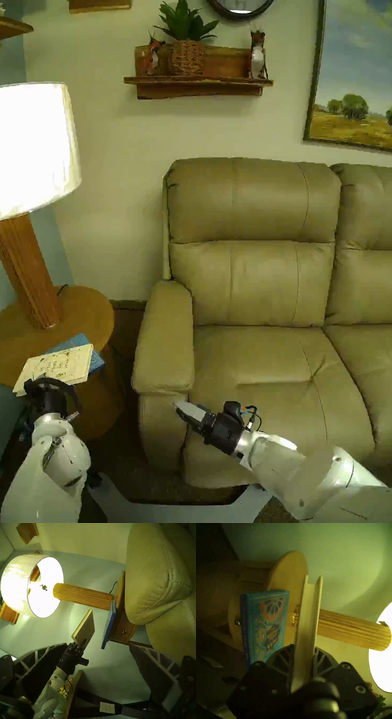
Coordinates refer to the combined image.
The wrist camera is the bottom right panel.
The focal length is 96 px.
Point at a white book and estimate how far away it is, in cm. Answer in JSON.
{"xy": [306, 627], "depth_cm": 10.2}
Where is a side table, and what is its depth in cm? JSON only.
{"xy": [290, 568], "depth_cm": 27.6}
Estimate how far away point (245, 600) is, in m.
0.130
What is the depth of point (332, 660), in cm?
9.2
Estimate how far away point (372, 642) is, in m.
0.358
